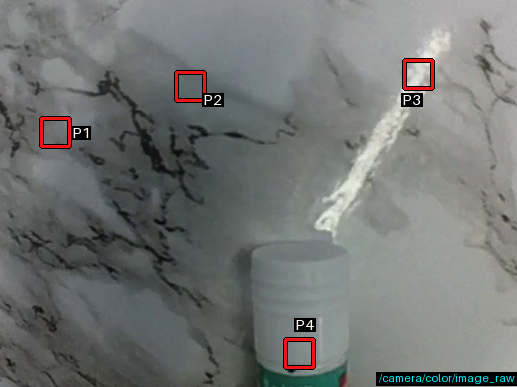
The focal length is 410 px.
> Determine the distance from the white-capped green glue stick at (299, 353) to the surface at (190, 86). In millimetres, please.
60 millimetres
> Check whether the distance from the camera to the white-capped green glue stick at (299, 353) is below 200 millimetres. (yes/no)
Yes
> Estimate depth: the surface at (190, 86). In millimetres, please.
89 millimetres
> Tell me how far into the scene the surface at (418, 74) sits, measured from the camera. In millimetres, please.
88 millimetres
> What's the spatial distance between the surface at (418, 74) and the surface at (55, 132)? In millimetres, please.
86 millimetres
